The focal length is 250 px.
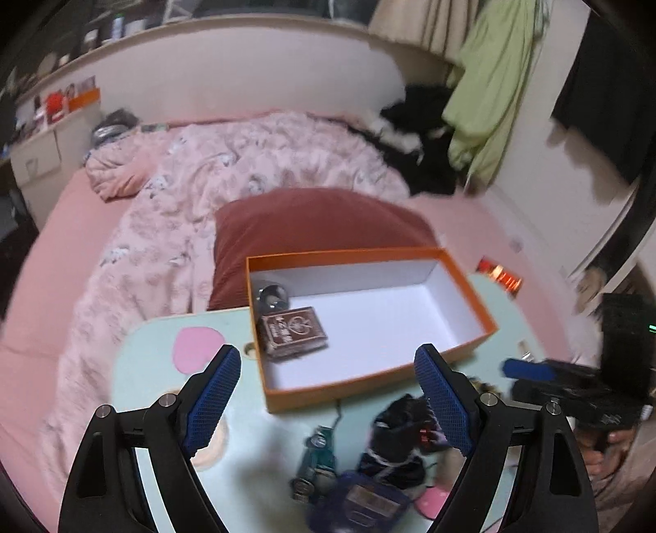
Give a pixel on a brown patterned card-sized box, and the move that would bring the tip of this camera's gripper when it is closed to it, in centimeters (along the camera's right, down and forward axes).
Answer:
[293, 334], offset (-3.2, 1.6, 9.8)

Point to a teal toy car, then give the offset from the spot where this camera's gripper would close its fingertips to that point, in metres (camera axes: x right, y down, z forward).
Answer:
(316,459), offset (-0.010, 0.102, 0.027)

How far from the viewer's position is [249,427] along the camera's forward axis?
18.1 centimetres

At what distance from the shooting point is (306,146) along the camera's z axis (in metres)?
0.770

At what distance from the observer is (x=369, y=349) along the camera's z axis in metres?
0.253

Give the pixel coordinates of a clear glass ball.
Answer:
(273, 295)

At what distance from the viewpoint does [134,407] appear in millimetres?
159

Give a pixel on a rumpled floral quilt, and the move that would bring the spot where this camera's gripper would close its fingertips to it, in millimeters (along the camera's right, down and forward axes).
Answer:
[230, 164], offset (-231, -304, 387)

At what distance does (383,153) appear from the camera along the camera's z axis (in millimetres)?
965

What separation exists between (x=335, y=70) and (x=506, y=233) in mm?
1062

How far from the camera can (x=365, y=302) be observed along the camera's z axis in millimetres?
292

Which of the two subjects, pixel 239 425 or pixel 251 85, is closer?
pixel 239 425

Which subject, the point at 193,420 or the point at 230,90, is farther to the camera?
the point at 230,90

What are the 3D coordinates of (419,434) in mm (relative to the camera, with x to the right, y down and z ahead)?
(73, 125, 168)

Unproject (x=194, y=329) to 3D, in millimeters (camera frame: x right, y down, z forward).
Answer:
(-136, 50, 227)

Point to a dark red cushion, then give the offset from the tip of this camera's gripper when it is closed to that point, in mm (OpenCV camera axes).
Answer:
(312, 222), offset (-20, -105, 171)

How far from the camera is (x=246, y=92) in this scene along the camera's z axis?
2.878 ft

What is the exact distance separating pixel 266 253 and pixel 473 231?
0.784m

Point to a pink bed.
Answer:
[62,230]

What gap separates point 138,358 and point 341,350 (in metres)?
0.210

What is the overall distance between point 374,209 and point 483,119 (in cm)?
81.1

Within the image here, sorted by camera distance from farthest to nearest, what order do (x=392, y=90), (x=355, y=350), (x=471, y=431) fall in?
(x=392, y=90) → (x=355, y=350) → (x=471, y=431)

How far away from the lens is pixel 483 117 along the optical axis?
27.15 inches
